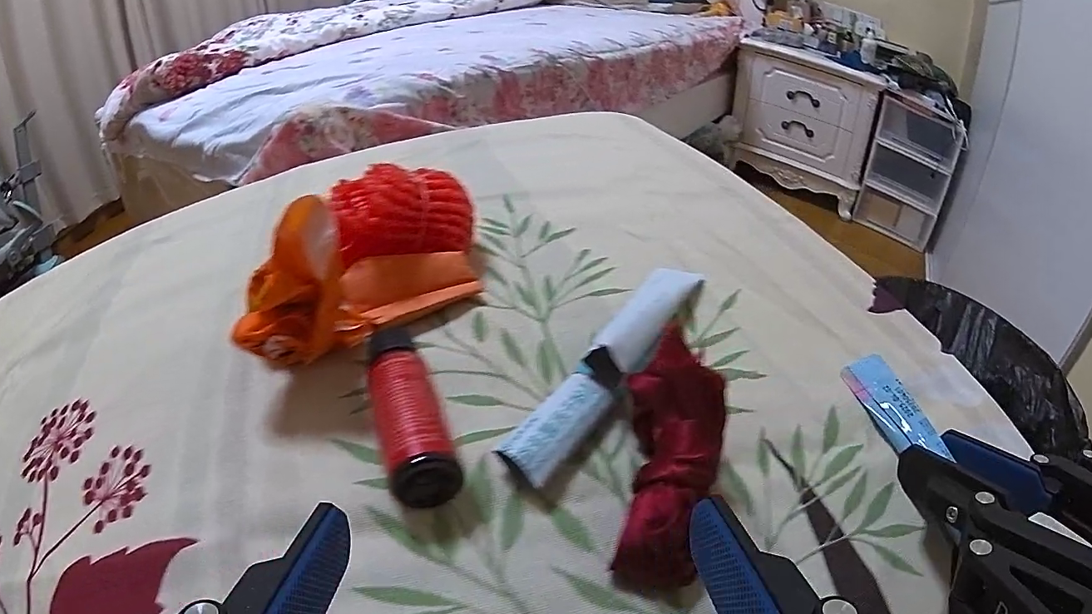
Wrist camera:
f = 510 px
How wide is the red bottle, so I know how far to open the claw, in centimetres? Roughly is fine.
About 2 centimetres.
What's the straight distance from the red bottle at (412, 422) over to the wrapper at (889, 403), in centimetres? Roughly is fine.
18 centimetres or so.
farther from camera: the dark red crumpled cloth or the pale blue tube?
I think the pale blue tube.
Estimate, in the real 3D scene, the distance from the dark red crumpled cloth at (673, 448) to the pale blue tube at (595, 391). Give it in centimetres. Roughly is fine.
4 centimetres
